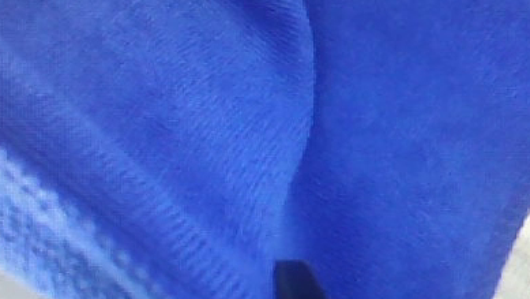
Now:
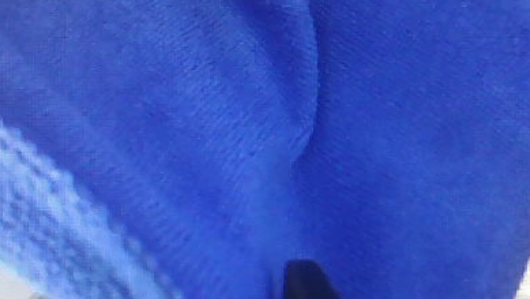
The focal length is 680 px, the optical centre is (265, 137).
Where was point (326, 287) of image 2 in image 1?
on the gripper
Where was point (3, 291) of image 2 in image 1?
out of view
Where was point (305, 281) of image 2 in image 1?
on the gripper
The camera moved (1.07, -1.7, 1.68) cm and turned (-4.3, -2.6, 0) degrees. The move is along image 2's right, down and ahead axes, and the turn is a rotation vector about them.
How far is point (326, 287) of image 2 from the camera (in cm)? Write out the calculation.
Match in image 1: it moves with the camera, so can't triangulate
Depth by eye ≈ 10.6 cm
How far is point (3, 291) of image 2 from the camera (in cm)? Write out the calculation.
Match in image 1: out of view, so can't triangulate
Depth by eye ≈ 36.5 cm
